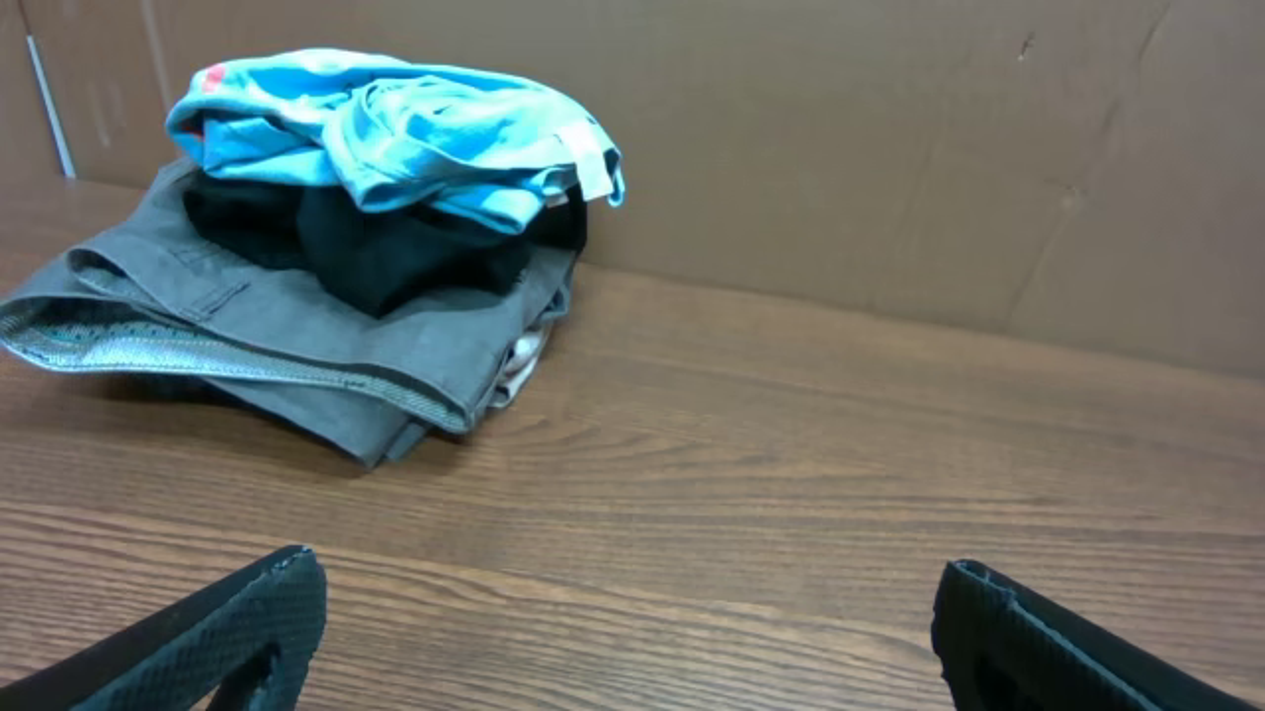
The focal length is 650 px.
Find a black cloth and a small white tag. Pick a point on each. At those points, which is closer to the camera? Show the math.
Black cloth: pixel (380, 255), depth ≈ 32.7 cm
Small white tag: pixel (578, 139), depth ≈ 38.1 cm
Depths: 32.7 < 38.1
Answer: black cloth
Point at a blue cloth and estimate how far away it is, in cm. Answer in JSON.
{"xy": [463, 139], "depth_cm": 34.0}
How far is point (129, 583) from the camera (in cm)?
26.1
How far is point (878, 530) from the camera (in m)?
0.36
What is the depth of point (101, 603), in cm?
25.3
